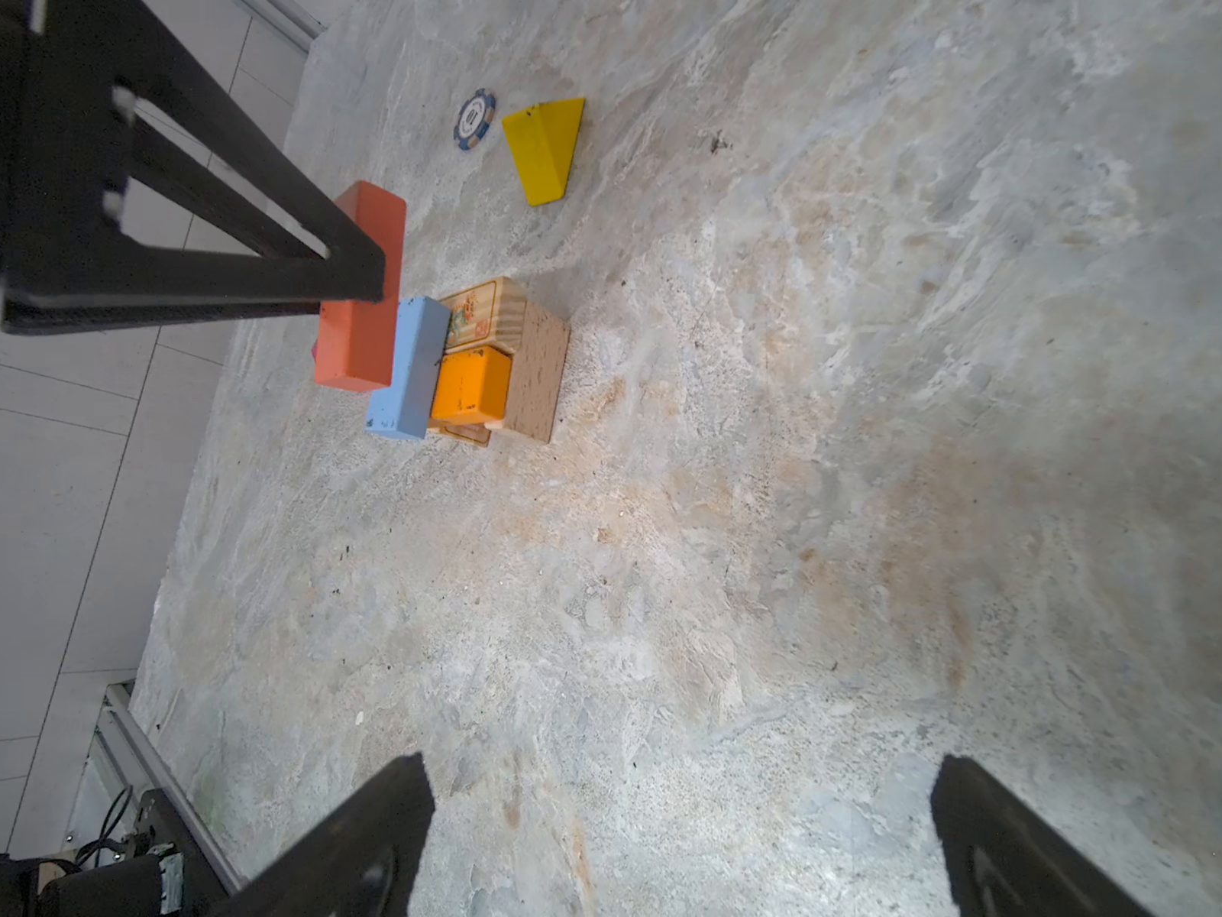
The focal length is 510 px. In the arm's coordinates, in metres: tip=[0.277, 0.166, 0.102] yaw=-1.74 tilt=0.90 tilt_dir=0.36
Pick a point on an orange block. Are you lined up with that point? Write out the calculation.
Orange block: at (470, 384)
Where the gripper would land if lowered vertically: (821, 727)
Error right in the image ≈ -0.133 m
Error up in the image ≈ 0.130 m
Image right, in the arm's axes = (cos(yaw), sin(yaw)) = (cos(-1.74), sin(-1.74)) = (-0.168, -0.986)
Image up, in the arm's axes = (-sin(yaw), cos(yaw)) = (0.986, -0.168)
Move = error right × image right + error up × image up = -0.133 × (-0.168, -0.986) + 0.130 × (0.986, -0.168) = (0.151, 0.109) m
New position = tip + move = (0.277, 0.166) + (0.151, 0.109) = (0.428, 0.275) m
Length of the move = √(0.151² + 0.109²) = 0.186 m
Lined up (within 0.02 m)? 0.186 ≥ 0.02, so no
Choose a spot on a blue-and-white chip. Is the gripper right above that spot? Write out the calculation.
Blue-and-white chip: at (474, 119)
Where the gripper would land if lowered vertically: (821, 727)
Error right in the image ≈ -0.205 m
Error up in the image ≈ 0.350 m
Image right, in the arm's axes = (cos(yaw), sin(yaw)) = (cos(-1.74), sin(-1.74)) = (-0.168, -0.986)
Image up, in the arm's axes = (-sin(yaw), cos(yaw)) = (0.986, -0.168)
Move = error right × image right + error up × image up = -0.205 × (-0.168, -0.986) + 0.350 × (0.986, -0.168) = (0.380, 0.143) m
New position = tip + move = (0.277, 0.166) + (0.380, 0.143) = (0.657, 0.309) m
Length of the move = √(0.380² + 0.143²) = 0.406 m
Lined up (within 0.02 m)? 0.406 ≥ 0.02, so no
